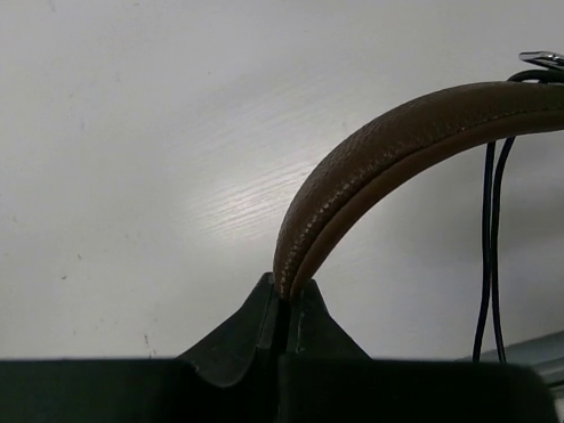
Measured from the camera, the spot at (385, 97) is 310 mm away.
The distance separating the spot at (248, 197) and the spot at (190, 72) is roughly 105 mm.
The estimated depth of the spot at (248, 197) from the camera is 344 mm.
